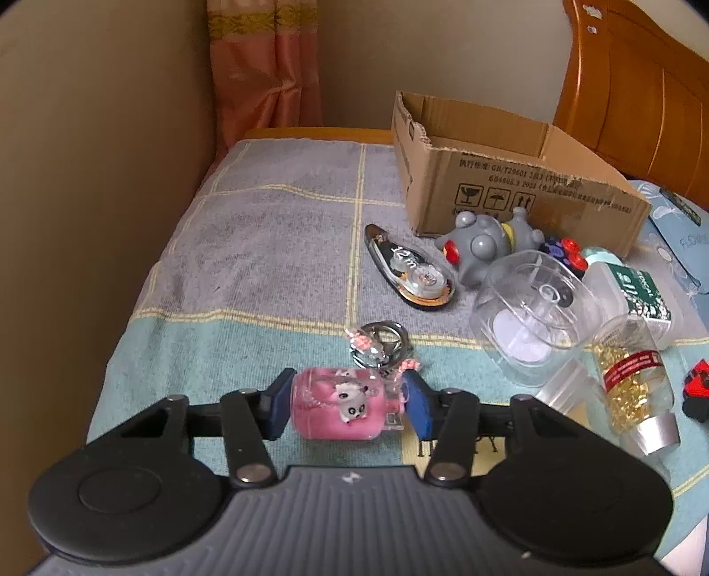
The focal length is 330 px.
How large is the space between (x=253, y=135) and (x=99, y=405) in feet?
1.292

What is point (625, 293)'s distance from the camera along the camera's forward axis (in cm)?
17.3

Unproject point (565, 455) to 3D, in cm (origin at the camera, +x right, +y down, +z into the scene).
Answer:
(4.9, 3.6, 5.7)

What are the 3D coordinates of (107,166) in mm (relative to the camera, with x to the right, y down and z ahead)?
(-351, -191, 356)

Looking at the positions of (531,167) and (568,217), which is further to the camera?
(568,217)

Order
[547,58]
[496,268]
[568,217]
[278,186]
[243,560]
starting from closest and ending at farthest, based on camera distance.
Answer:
[243,560] < [496,268] < [568,217] < [278,186] < [547,58]

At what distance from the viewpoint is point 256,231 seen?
0.247m

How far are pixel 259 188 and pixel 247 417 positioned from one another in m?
0.255

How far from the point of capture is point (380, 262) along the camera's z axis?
0.226 meters

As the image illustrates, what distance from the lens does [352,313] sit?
0.202 m

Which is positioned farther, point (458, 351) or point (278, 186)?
point (278, 186)

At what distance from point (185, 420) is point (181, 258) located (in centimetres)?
17.6

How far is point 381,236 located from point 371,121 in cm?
82.1

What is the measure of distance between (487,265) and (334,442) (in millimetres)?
149

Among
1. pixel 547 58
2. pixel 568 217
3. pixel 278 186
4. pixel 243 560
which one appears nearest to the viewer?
pixel 243 560

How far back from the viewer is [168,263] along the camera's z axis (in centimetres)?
22.0

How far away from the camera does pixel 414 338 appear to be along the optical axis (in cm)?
19.2

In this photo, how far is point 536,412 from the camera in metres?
0.082

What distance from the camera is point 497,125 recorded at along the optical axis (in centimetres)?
39.7

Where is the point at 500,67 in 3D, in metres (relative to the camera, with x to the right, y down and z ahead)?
(0.440, -0.671, 0.716)

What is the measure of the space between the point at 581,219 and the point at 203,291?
311 millimetres

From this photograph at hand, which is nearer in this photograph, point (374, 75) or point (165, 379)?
point (165, 379)

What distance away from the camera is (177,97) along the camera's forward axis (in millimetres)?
476
